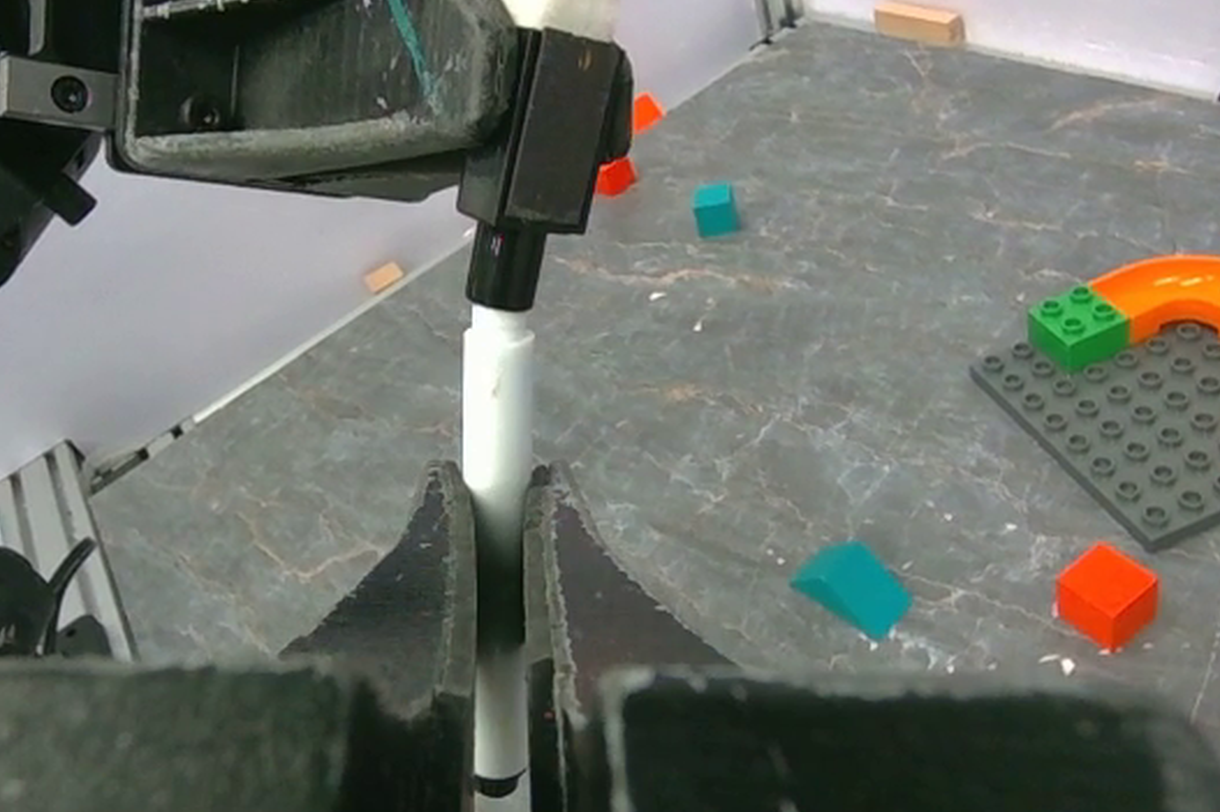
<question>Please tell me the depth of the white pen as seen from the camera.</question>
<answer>approximately 0.129 m</answer>
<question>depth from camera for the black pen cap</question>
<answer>approximately 0.121 m</answer>
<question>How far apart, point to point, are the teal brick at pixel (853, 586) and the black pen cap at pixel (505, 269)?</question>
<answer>approximately 0.356 m</answer>
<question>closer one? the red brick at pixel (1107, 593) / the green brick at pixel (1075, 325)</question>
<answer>the red brick</answer>
